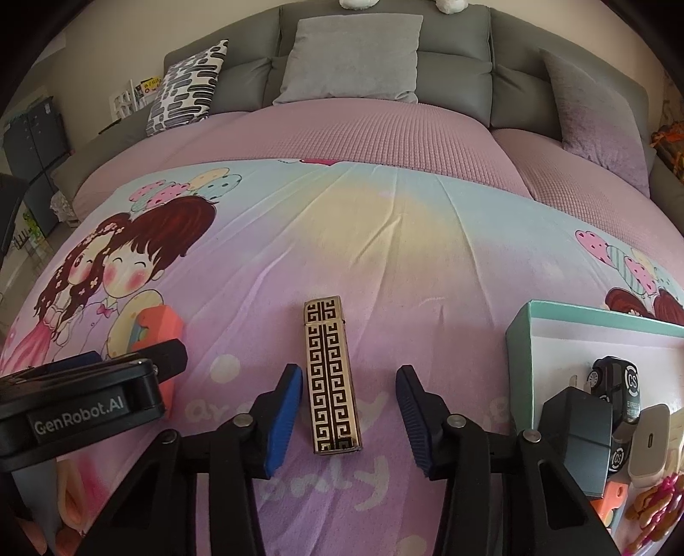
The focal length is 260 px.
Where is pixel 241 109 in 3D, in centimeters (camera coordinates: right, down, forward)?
(-40.6, -74.0, 75.1)

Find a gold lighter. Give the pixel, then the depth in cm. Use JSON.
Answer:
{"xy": [331, 377], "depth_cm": 11.7}

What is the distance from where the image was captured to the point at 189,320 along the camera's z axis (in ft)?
0.498

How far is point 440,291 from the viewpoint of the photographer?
15.7cm

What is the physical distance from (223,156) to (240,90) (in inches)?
27.01

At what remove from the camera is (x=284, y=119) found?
447 mm

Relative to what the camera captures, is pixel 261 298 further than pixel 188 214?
No

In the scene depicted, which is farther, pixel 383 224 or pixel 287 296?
pixel 383 224

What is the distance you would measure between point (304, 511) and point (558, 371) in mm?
154

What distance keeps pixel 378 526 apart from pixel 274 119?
64.7 centimetres

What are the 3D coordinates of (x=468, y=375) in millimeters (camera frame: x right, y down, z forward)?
(64, 38, 124)

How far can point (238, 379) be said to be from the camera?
5.11 inches

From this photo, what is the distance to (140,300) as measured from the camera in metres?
0.166

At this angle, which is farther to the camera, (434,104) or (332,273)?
(434,104)

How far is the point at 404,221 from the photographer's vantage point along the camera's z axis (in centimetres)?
19.7

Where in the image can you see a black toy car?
[615,377]

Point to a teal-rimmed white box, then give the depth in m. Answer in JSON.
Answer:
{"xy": [519, 342], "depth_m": 0.110}

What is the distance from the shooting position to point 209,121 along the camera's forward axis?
2.162ft

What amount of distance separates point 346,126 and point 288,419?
0.453 m

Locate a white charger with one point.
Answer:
(650,449)

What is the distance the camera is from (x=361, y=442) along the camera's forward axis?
0.352 feet
